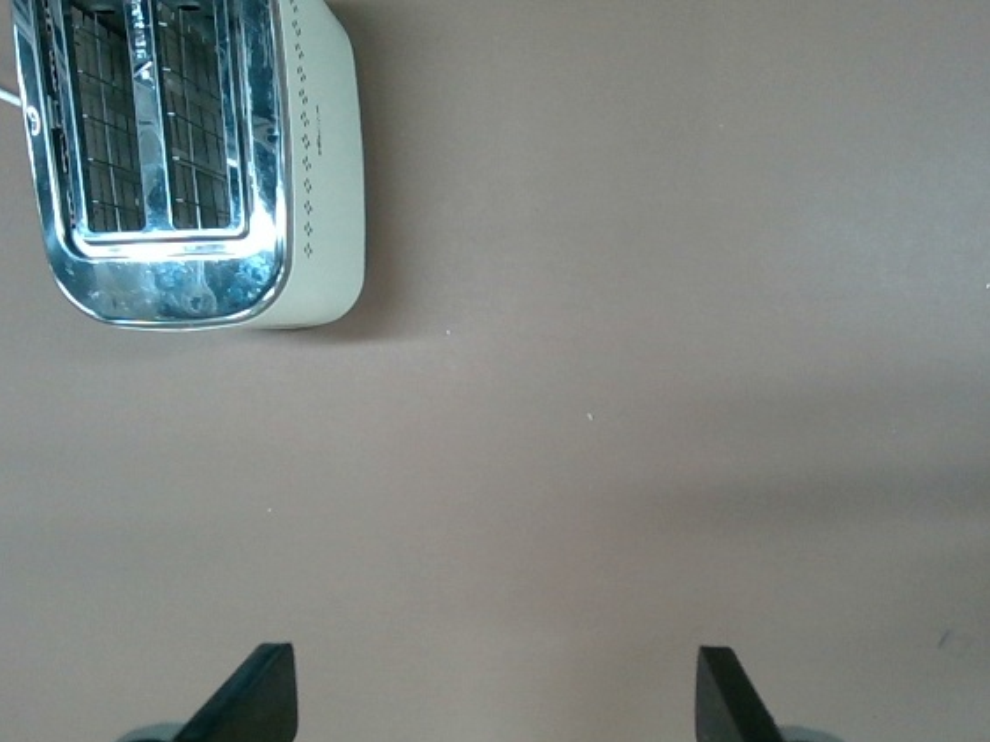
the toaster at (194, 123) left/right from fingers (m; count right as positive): -0.203
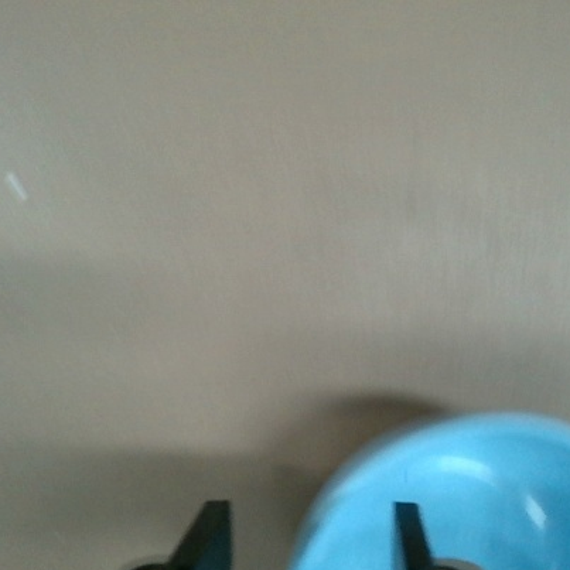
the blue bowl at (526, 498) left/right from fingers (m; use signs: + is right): +0.080
